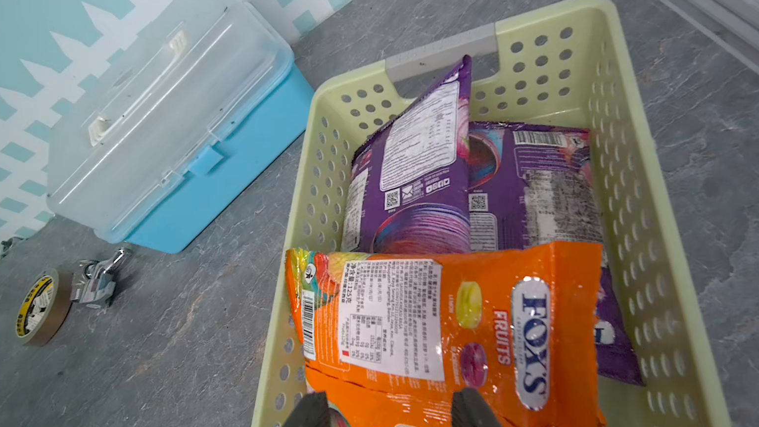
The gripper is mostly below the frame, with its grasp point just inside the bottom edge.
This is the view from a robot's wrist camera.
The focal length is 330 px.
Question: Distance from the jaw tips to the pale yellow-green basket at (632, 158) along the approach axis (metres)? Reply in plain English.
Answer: The pale yellow-green basket at (632, 158) lies ahead of the gripper tips, along the gripper axis, by 0.105 metres.

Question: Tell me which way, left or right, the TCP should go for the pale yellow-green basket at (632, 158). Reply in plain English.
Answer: The lateral correction needed for the pale yellow-green basket at (632, 158) is to the right.

